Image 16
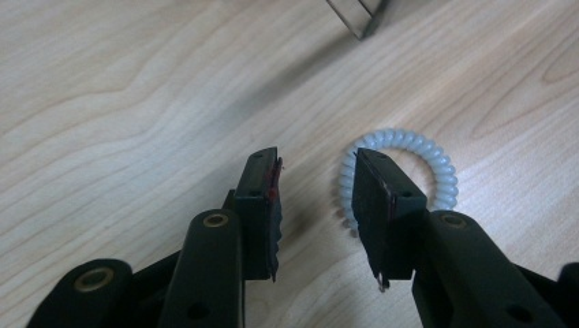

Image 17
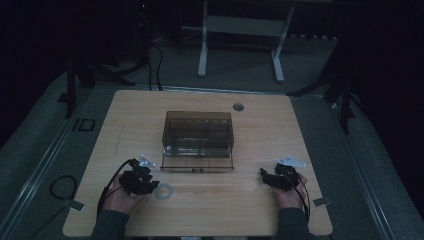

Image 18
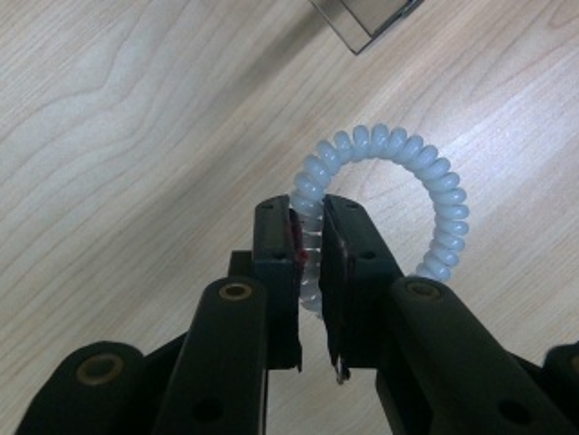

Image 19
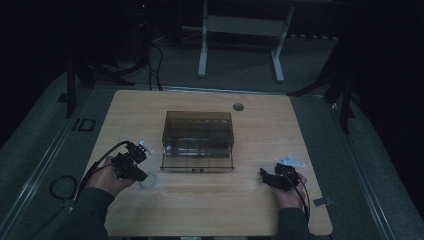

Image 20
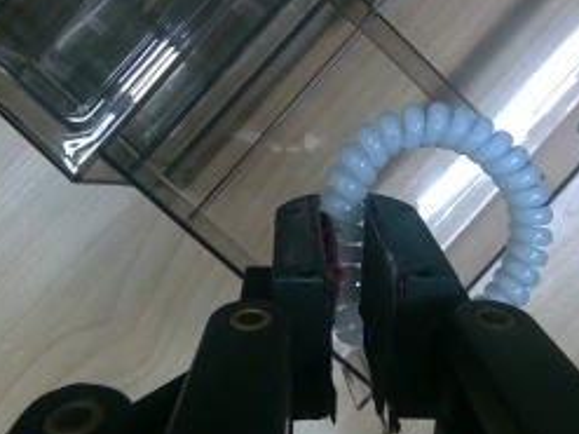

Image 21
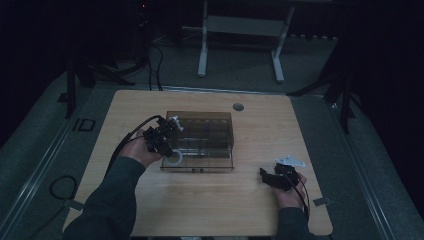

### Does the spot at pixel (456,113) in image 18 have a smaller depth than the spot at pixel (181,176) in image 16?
no

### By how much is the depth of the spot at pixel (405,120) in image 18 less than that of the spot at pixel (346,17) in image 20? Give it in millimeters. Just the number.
33

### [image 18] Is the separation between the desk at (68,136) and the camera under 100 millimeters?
no

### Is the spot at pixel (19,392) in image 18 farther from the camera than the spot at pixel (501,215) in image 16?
yes

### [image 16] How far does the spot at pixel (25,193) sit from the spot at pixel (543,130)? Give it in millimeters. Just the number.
245

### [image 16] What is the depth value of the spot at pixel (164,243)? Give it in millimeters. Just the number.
130

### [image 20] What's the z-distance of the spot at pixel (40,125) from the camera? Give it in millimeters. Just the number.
117

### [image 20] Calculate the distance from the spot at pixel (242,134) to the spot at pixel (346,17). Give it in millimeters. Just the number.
67

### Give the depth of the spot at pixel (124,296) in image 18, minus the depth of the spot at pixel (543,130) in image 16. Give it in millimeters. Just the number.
36

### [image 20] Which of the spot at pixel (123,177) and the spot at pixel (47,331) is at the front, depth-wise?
spot at pixel (123,177)

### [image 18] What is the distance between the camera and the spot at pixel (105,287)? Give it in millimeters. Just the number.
179

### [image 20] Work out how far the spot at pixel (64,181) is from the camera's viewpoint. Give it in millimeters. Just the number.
224

